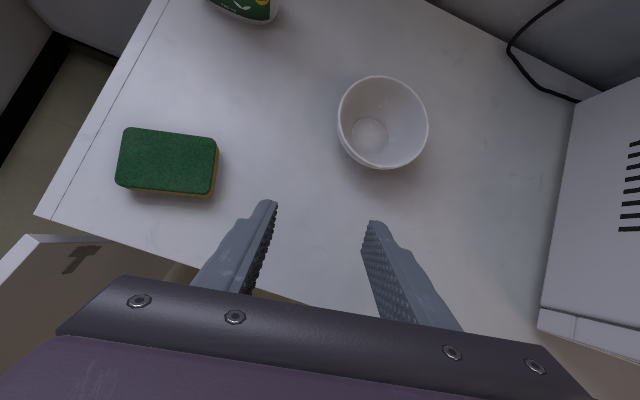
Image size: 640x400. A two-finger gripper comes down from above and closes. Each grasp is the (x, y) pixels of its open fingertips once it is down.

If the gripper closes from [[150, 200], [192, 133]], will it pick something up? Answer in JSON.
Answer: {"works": true}

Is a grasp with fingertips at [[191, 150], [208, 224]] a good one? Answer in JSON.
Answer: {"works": false, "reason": "finger_hits_object"}

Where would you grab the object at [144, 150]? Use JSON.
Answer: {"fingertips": [[167, 203], [179, 130]]}

